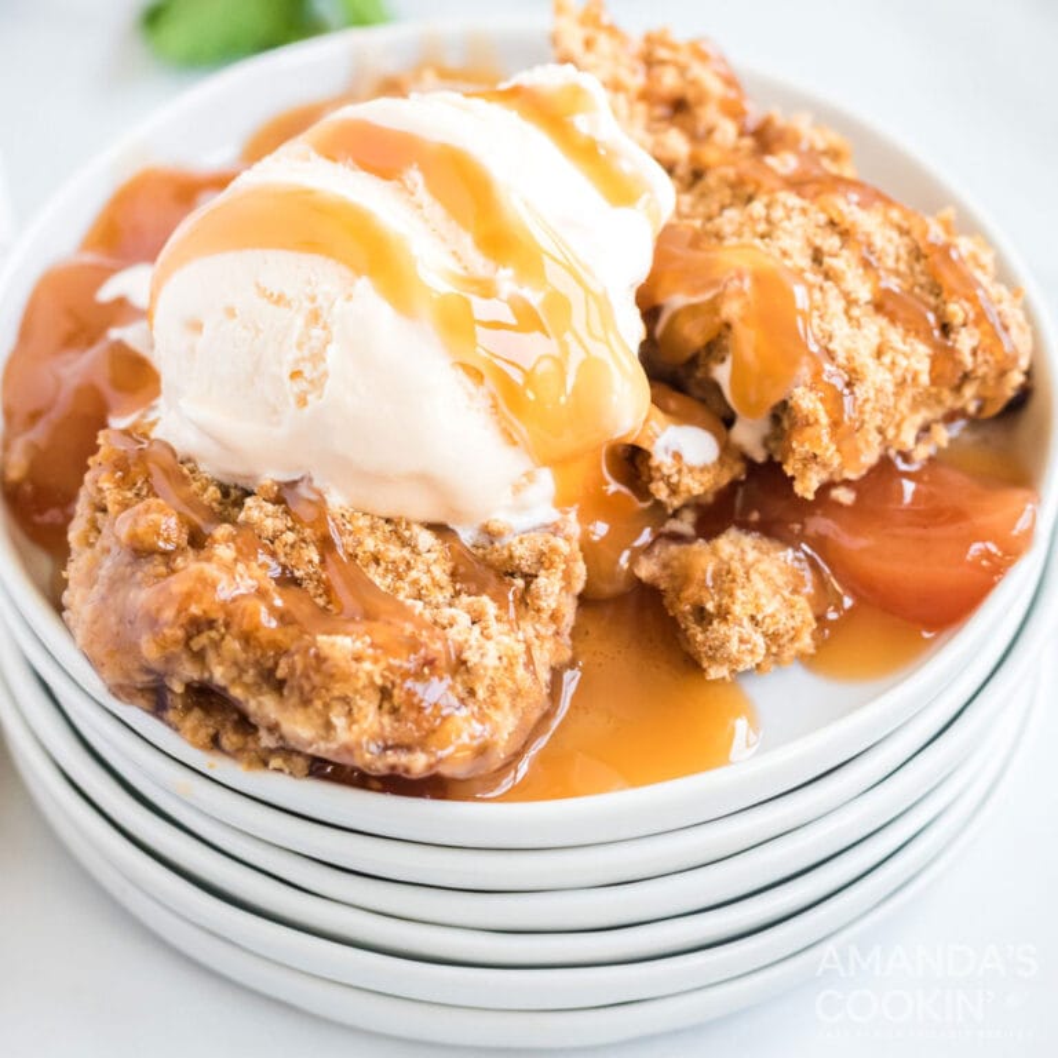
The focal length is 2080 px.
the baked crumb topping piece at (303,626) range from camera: 9.5 inches
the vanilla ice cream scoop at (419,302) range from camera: 9.9 inches
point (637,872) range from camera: 9.9 inches
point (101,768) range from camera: 10.7 inches
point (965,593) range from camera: 10.6 inches
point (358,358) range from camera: 9.9 inches
